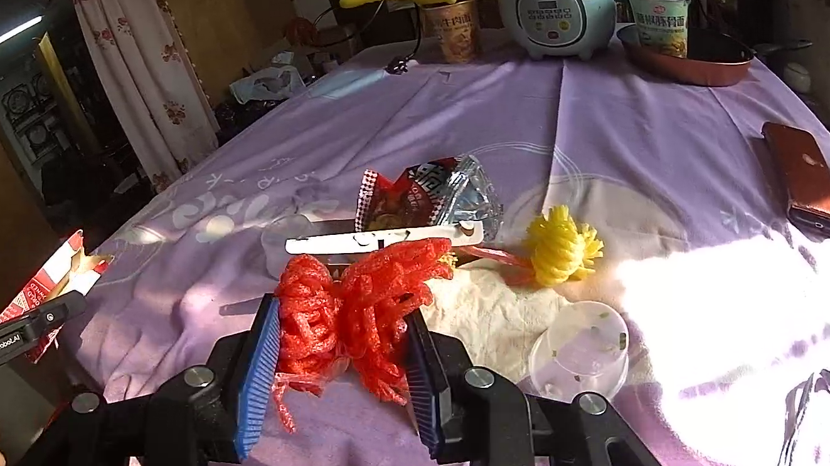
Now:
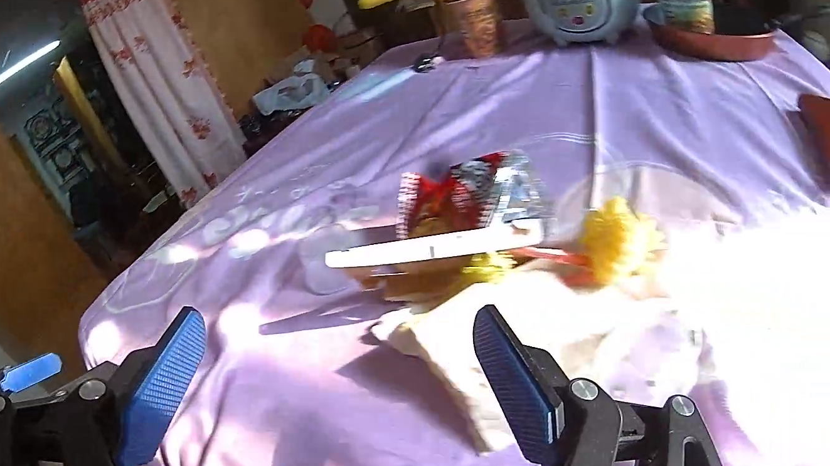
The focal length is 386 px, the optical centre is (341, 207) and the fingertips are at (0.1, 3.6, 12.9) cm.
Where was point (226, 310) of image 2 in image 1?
[190, 291]
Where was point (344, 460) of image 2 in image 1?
[290, 430]
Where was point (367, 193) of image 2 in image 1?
[330, 187]
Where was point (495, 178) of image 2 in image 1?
[449, 181]
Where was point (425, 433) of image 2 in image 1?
[366, 410]
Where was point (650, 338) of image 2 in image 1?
[582, 338]
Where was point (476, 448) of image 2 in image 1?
[413, 427]
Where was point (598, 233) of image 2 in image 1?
[539, 238]
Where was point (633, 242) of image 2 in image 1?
[571, 248]
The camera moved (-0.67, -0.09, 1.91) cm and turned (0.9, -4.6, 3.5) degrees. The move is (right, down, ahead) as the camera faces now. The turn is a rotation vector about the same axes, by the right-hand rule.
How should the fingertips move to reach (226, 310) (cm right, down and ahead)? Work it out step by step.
Match in image 1: (190, 291)
Lens distortion: small
Without the rotation = (190, 291) rotated by (-0.9, 4.6, -3.5) degrees = (230, 303)
Disparity in y = 303 - 310 = -7 px, too small to triangulate
Depth by eye ≈ 30.2 cm
Right of the camera ≈ -9.5 cm
Down from the camera ≈ 8.6 cm
From the fingertips = (right, down, depth) - fingertips = (-9.5, 8.6, 30.2) - (0.1, 3.6, 12.9) = (-9.6, 5.0, 17.3) cm
Is that point where the fingertips would close? no
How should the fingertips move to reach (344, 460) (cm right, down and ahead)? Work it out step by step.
Match in image 1: (290, 430)
Lens distortion: too large to triangulate
Depth by eye ≈ 16.1 cm
Right of the camera ≈ 0.2 cm
Down from the camera ≈ 12.5 cm
From the fingertips = (right, down, depth) - fingertips = (0.2, 12.5, 16.1) - (0.1, 3.6, 12.9) = (0.1, 8.9, 3.2) cm
Is that point where the fingertips would close? no
